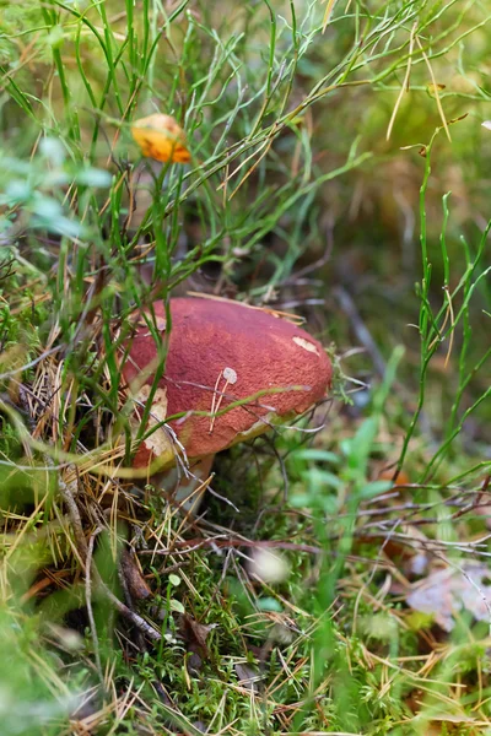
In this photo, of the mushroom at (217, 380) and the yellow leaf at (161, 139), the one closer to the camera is the yellow leaf.
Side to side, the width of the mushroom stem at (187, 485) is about 2.9cm.
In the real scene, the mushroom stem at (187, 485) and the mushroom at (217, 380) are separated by 7.1cm, point to point.
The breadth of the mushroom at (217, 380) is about 9.7cm.
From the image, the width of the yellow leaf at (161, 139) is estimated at 1.9cm.
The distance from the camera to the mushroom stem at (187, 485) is 50.9cm.
